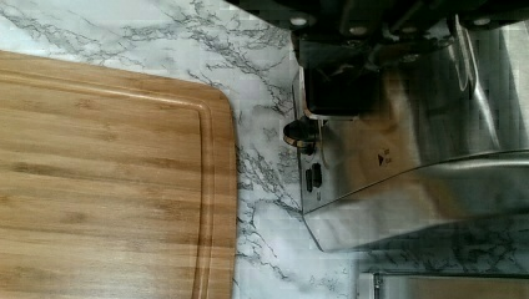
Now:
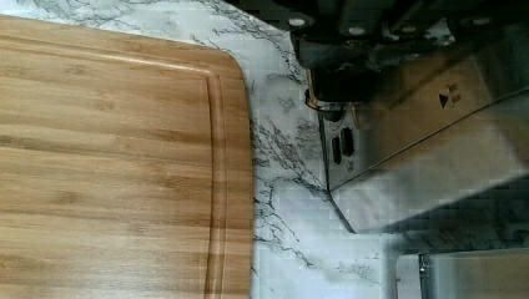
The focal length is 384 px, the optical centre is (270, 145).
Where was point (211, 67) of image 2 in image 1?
[203, 102]
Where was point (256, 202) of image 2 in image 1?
[239, 221]
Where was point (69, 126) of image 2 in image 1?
[77, 154]
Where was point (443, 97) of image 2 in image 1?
[380, 157]
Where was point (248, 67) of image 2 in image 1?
[237, 100]
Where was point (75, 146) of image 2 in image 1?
[82, 172]
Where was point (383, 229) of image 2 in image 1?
[351, 247]
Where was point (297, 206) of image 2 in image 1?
[276, 225]
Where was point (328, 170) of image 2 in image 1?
[302, 196]
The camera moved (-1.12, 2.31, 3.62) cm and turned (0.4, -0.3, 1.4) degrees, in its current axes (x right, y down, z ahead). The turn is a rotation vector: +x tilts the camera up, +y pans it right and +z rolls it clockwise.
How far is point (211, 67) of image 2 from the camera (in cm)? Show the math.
In image 1: (203, 102)
Lens distortion: small
Without the rotation = (203, 102) rotated by (-0.4, 0.3, -1.4) degrees = (204, 106)
Shift in y = 106 − 67 = 39 px
Pixels from centre = 106 − 145 = -39 px
Depth = (focal length × move down − pixels from centre × move ahead) / shift = (384 × 2.31 − (-39) × 3.62) / 39 = (887.04 − (-141.18)) / 39 = 1028.22 / 39 = 26.4 cm
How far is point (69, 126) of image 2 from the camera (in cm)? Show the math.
In image 1: (77, 154)
Lens distortion: small
Without the rotation = (77, 154) rotated by (-0.4, 0.3, -1.4) degrees = (80, 161)
Shift in y = 161 − 126 = 35 px
Pixels from centre = 161 − 145 = 16 px
Depth = (focal length × move down − pixels from centre × move ahead) / shift = (384 × 2.31 − 16 × 3.62) / 35 = (887.04 − 57.92) / 35 = 829.12 / 35 = 23.7 cm
